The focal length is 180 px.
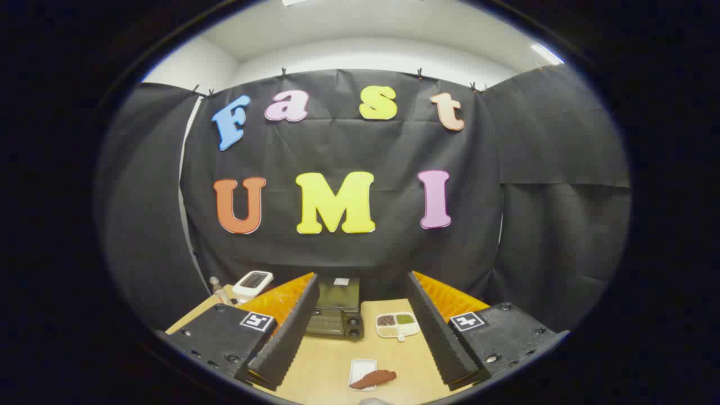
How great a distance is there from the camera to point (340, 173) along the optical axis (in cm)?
79.1

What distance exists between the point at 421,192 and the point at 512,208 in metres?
0.525

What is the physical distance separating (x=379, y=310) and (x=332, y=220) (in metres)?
0.500

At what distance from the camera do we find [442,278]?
79.7 centimetres

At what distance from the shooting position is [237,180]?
731 millimetres

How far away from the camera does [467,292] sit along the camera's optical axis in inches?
31.33

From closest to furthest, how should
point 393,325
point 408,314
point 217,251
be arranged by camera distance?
1. point 393,325
2. point 408,314
3. point 217,251

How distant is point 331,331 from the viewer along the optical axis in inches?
17.19

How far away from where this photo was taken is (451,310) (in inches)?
3.13

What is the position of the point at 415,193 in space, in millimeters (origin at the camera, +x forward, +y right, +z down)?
(794, 226, -61)

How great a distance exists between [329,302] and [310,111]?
93.0 cm

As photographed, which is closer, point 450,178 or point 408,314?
point 408,314

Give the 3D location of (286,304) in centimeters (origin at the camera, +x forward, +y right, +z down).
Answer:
(9.0, -5.0, 7.3)

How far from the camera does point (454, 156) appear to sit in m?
0.774

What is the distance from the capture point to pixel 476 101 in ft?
2.484

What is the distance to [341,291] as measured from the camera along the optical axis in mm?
526

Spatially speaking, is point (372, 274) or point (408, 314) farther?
point (372, 274)

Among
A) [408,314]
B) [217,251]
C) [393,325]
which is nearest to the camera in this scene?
[393,325]

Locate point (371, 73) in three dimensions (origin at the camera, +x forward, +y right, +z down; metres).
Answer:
(0.744, 0.035, -0.837)

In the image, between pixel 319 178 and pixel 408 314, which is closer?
pixel 408 314

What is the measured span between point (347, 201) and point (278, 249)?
0.414 m

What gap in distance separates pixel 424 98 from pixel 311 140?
2.132ft

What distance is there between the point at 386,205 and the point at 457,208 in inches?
13.75
